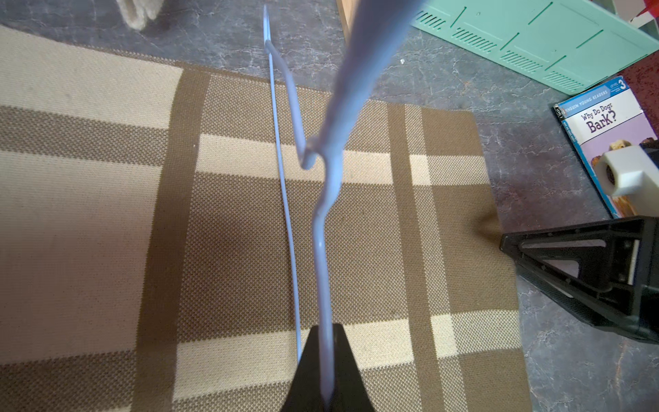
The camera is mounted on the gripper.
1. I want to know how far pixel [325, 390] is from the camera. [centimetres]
6.5
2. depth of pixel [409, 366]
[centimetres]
18.9
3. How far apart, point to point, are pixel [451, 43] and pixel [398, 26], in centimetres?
36.2
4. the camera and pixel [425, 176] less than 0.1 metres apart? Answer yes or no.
no
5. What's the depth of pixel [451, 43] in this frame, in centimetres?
31.2
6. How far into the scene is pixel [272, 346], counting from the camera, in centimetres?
16.6
